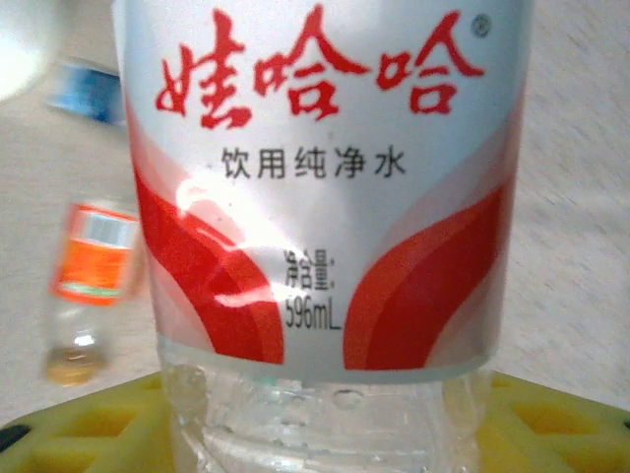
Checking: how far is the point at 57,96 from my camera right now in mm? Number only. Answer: 346
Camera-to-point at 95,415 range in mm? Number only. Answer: 70
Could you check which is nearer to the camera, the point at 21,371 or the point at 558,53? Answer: point at 558,53
